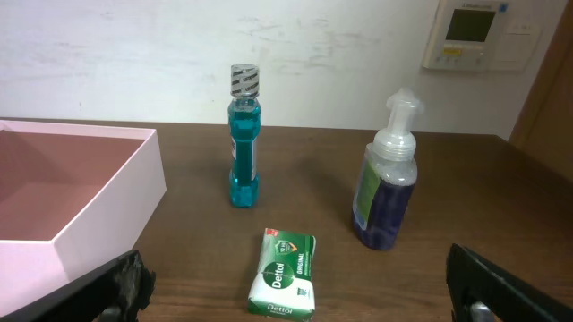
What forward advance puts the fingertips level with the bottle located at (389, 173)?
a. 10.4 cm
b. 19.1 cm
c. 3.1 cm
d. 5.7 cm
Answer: b. 19.1 cm
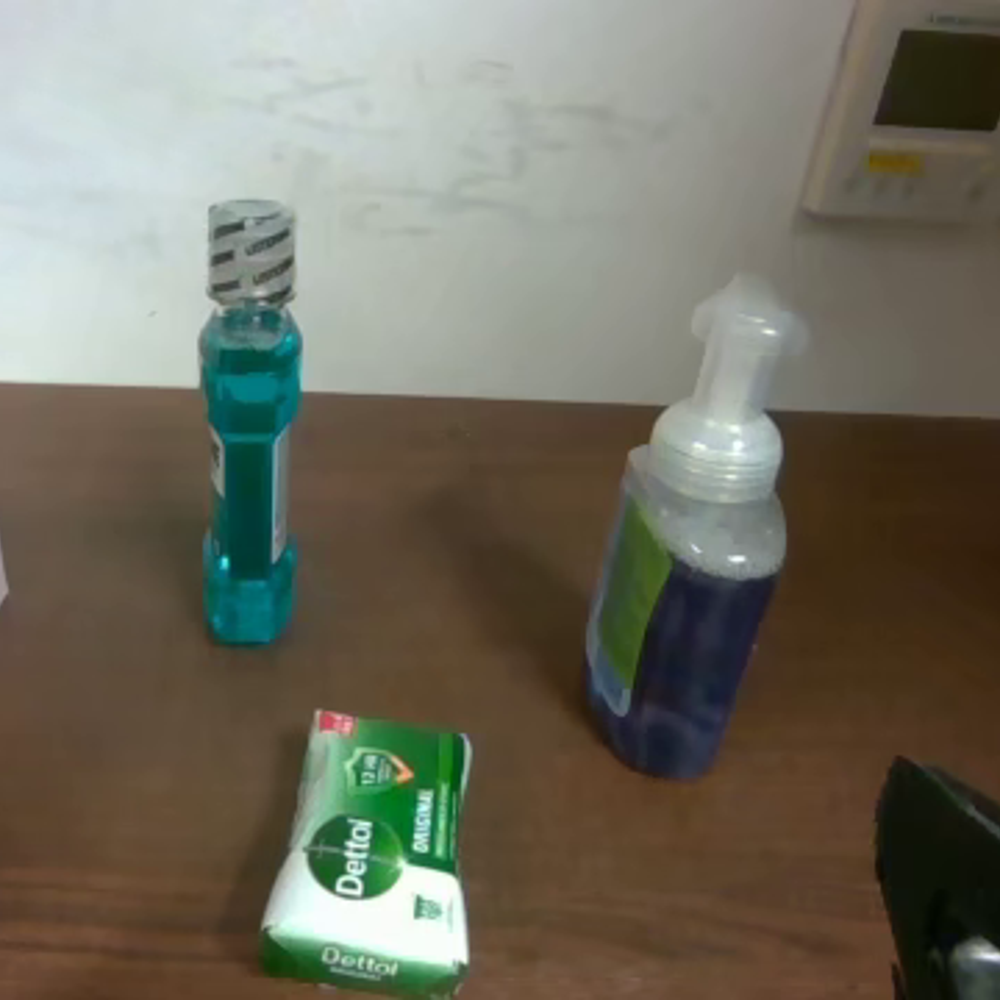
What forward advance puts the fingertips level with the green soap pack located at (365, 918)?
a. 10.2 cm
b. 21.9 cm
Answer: a. 10.2 cm
